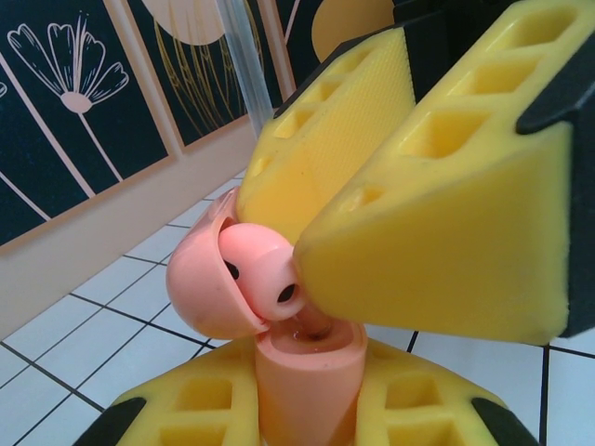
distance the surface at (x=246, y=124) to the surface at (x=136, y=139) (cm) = 29.5
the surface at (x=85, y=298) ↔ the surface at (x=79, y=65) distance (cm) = 34.8
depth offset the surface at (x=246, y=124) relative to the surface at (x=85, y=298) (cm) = 33.0
